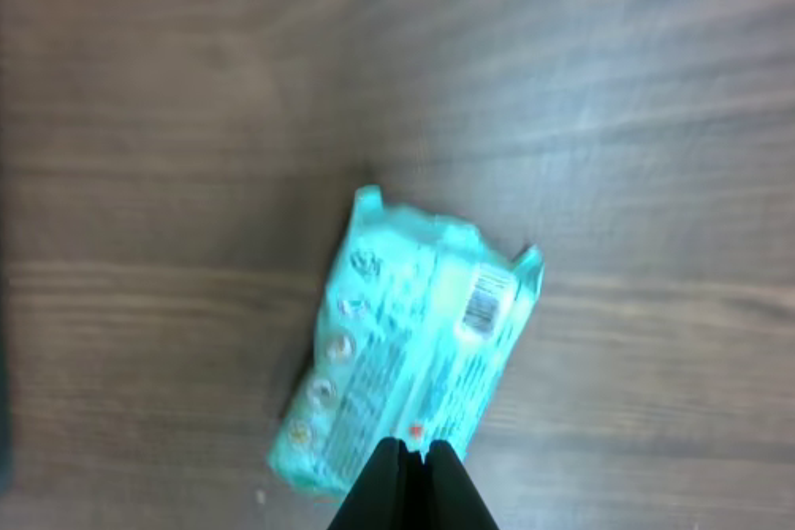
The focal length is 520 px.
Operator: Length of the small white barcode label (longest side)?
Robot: Roughly 1.0 in.
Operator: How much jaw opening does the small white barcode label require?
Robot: My estimate is 0.6 in.
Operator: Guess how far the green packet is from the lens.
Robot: The green packet sits about 7.3 in away.
